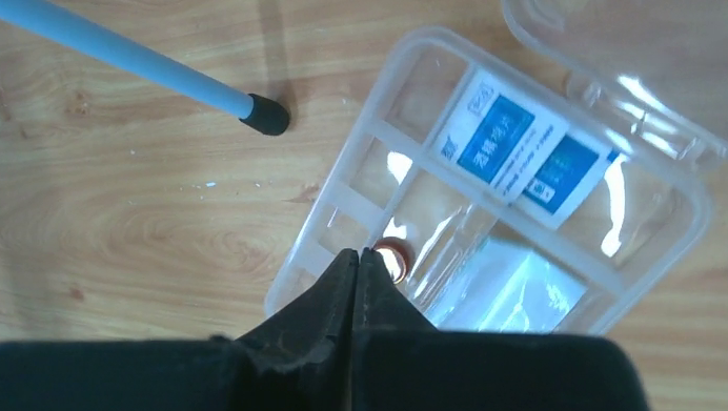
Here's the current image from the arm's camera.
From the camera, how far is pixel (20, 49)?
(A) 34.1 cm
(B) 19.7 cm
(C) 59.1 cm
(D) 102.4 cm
(A) 34.1 cm
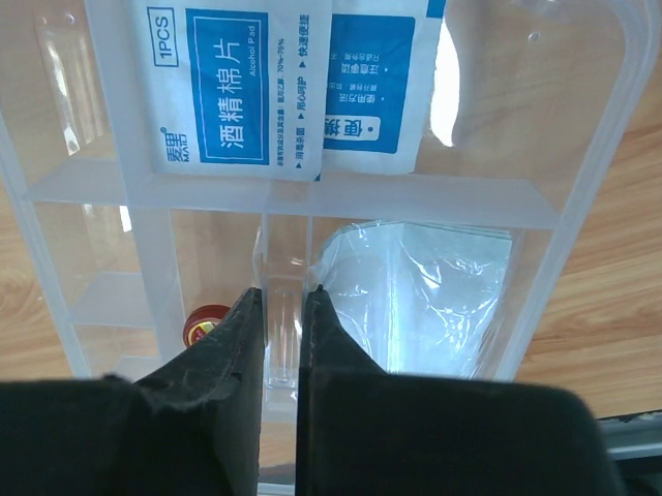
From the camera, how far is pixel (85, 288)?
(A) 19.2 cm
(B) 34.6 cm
(A) 19.2 cm
